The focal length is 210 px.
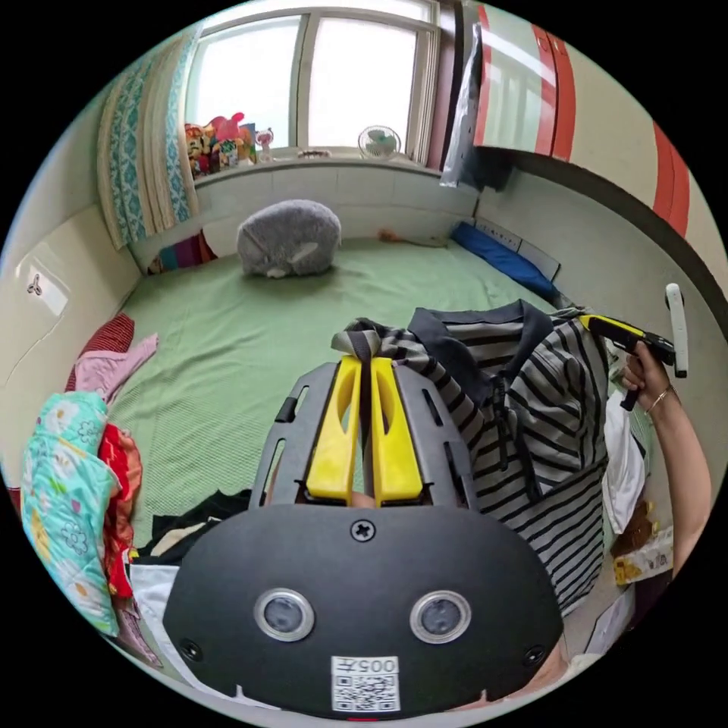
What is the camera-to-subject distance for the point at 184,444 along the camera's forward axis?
30.7 centimetres

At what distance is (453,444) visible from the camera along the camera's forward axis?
76mm

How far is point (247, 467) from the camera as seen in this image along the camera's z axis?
0.300m

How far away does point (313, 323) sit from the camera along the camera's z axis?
0.556 m

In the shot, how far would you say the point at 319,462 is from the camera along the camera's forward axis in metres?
0.069

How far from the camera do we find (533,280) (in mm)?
787

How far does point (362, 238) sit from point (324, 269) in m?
0.456

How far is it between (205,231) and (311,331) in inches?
34.05

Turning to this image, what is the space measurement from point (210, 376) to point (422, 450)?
0.513m

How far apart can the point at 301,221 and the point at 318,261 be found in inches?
6.32

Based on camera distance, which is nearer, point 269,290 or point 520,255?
point 269,290

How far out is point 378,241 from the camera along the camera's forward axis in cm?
102.9

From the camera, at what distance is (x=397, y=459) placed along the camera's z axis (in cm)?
7.1

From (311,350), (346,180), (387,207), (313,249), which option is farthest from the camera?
(387,207)

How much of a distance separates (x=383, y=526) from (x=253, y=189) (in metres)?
1.185

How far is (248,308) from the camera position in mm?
589

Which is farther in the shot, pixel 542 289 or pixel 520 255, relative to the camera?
pixel 520 255

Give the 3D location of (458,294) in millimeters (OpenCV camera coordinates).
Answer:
(333, -266, 705)

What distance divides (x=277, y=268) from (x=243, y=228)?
0.193 meters

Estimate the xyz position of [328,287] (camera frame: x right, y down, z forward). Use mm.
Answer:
(-129, -274, 691)

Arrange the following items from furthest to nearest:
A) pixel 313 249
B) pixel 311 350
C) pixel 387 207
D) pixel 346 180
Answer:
pixel 387 207
pixel 346 180
pixel 313 249
pixel 311 350

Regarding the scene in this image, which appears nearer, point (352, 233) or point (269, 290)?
point (269, 290)

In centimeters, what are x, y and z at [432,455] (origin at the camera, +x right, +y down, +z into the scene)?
(2.4, 3.2, 7.2)
